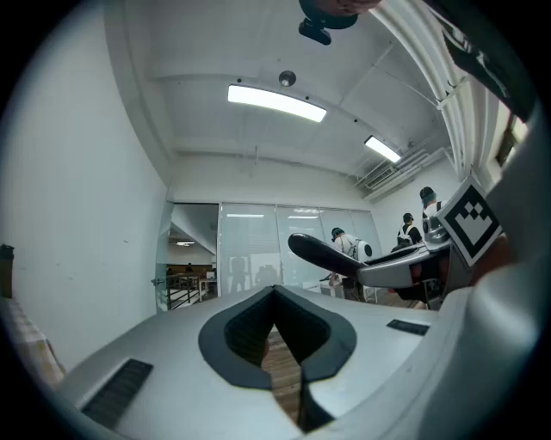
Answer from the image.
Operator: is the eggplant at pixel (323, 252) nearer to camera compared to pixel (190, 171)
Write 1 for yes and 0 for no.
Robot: 1
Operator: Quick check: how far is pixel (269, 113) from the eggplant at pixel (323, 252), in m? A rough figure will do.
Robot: My estimate is 2.6 m.
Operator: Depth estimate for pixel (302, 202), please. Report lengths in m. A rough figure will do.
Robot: The camera is 3.0 m from pixel (302, 202).
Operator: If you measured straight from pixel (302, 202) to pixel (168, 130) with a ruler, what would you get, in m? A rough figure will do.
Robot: ~3.1 m
